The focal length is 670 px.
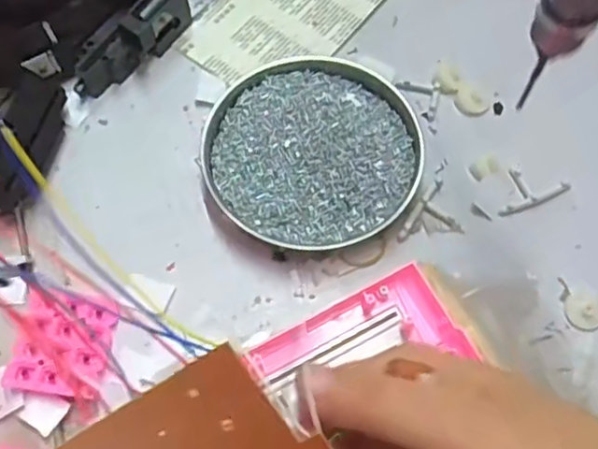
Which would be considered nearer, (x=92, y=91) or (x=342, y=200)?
(x=342, y=200)

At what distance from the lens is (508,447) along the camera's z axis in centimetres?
21.6

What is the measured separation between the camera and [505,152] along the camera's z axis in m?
0.436

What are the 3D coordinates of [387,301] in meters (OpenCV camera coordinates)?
(0.049, 0.042, 0.366)

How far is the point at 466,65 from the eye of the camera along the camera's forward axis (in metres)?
0.466

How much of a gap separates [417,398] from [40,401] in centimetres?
23.3

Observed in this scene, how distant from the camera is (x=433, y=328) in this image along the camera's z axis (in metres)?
0.356

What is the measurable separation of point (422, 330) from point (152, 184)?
0.199 m

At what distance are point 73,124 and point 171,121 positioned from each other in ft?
0.217

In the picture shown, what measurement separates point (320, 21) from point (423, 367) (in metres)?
0.316

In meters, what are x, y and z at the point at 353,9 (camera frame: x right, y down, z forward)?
(0.040, -0.157, 0.487)

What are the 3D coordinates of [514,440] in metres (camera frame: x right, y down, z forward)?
(0.070, 0.070, 0.217)

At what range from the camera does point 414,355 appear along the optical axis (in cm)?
24.7

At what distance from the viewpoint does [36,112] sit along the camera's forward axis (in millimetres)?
427

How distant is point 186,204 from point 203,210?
0.012 metres

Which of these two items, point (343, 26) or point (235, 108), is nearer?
point (235, 108)

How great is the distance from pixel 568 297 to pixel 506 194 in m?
0.075

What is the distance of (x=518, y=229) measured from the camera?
0.421 meters

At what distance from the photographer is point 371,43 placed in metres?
0.478

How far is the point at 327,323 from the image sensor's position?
0.368 metres

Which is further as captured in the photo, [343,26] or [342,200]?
[343,26]
